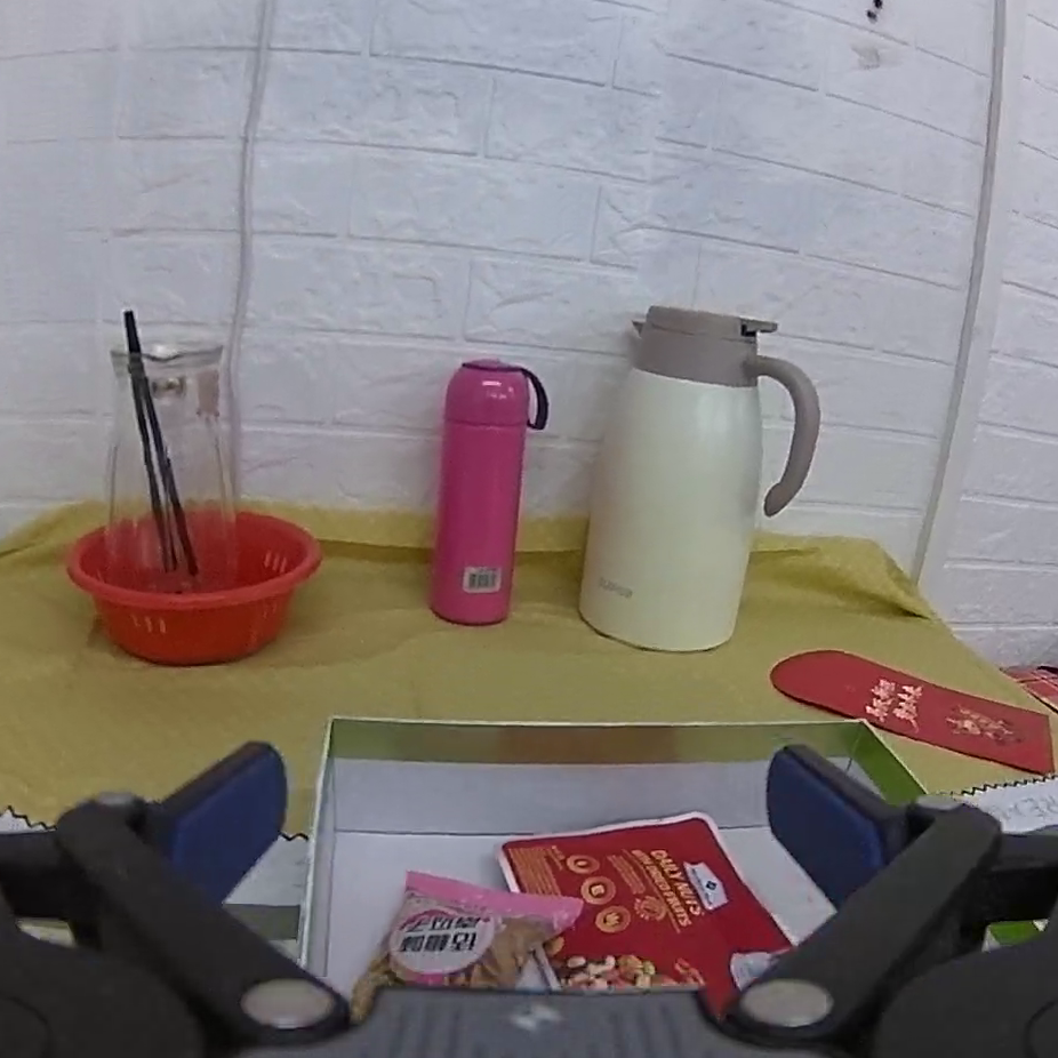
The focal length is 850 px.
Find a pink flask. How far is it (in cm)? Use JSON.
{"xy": [487, 399], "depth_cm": 62.0}
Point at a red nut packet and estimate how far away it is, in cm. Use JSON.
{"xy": [671, 915], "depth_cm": 35.0}
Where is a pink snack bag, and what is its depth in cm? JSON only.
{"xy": [461, 936], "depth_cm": 29.9}
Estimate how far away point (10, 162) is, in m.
0.536
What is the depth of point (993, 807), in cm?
47.1
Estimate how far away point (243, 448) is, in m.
0.665
